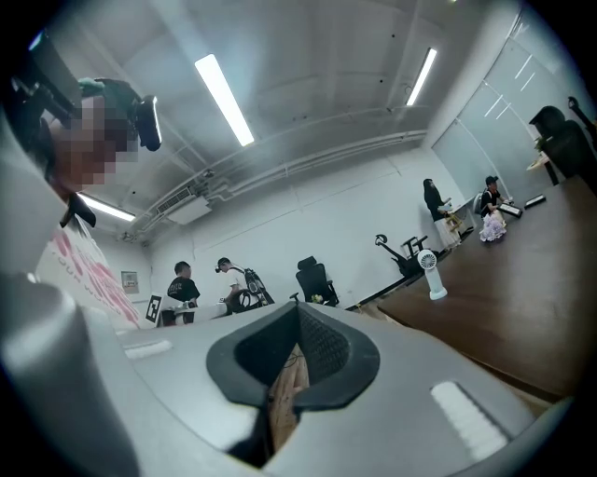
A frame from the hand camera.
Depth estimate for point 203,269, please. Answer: Somewhere near 2.83 meters.
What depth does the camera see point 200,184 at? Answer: Somewhere near 2.51 meters.
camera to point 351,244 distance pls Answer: Somewhere near 2.64 meters.
